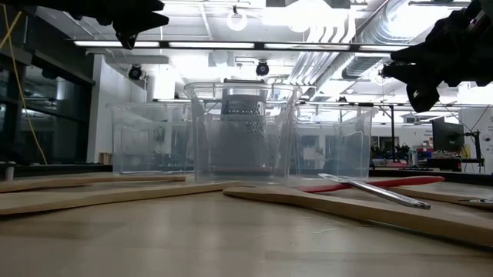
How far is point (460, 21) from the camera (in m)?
0.379
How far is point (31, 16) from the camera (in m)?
0.390
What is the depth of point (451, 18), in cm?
39.0
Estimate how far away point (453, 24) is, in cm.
39.1
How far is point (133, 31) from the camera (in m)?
0.417
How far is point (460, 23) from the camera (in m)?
0.380
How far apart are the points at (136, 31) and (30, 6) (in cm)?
15.4
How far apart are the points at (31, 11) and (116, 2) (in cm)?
15.6
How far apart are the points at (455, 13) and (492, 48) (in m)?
0.075
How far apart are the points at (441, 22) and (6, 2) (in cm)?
70.2
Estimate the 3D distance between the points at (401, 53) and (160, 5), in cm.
36.6
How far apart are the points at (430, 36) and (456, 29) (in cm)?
4.4
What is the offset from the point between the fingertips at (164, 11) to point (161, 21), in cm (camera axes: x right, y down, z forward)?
-0.9, 1.0, 1.3
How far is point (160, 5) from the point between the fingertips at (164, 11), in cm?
1.9
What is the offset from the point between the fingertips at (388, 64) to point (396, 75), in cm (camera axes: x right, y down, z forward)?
1.5, 1.6, 0.5
